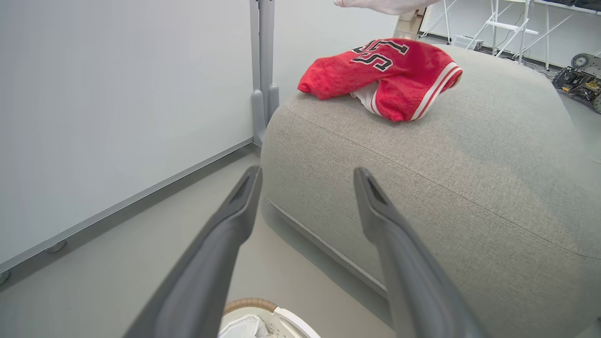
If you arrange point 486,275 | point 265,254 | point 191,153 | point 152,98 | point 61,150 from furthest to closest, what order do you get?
point 191,153
point 265,254
point 152,98
point 61,150
point 486,275

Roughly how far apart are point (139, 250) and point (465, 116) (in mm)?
721

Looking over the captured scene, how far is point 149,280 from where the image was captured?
46.1 cm

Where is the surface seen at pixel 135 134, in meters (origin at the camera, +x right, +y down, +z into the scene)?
(-0.359, -0.054, 0.480)

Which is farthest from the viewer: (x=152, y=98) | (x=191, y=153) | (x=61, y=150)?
(x=191, y=153)

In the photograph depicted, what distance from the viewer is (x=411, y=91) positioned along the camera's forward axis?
0.333 metres

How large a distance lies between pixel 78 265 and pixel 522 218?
0.791 m

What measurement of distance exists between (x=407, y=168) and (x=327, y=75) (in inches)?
8.07

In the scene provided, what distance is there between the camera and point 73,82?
1.183 ft

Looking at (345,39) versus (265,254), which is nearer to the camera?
(265,254)

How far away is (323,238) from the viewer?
438 mm

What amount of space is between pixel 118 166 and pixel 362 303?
0.599 metres

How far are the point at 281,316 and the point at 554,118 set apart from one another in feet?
1.959

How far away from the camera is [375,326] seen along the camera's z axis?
0.444 m

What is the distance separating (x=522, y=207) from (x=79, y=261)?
801 millimetres

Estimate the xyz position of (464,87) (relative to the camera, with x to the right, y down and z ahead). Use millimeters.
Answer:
(347, -155, 483)

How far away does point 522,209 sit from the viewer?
0.264 meters

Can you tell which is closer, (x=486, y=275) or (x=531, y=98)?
(x=486, y=275)

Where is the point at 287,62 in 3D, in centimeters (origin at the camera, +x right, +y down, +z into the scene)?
(-4.9, -32.3, 75.5)

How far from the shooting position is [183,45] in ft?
1.570

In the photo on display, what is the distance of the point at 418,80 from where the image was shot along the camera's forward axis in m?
0.343

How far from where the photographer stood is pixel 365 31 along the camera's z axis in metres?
1.065
